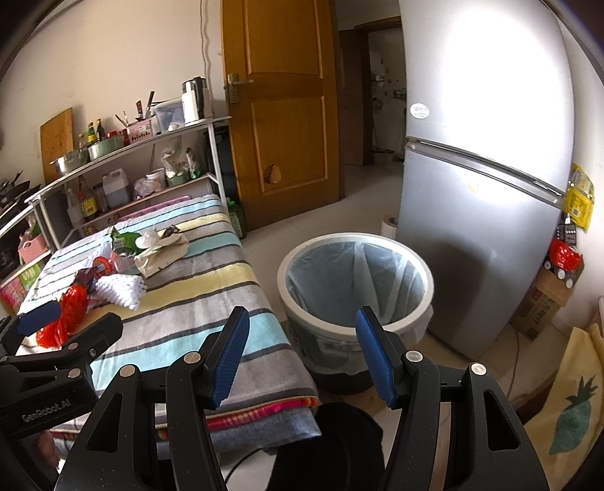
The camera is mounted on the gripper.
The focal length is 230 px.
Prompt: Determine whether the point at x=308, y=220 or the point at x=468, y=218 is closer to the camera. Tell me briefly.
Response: It's the point at x=468, y=218.

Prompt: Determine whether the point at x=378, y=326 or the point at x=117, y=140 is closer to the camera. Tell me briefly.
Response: It's the point at x=378, y=326.

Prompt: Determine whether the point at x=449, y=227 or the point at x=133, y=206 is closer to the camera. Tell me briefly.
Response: It's the point at x=449, y=227.

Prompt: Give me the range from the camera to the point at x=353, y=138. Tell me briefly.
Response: Around 263 cm.

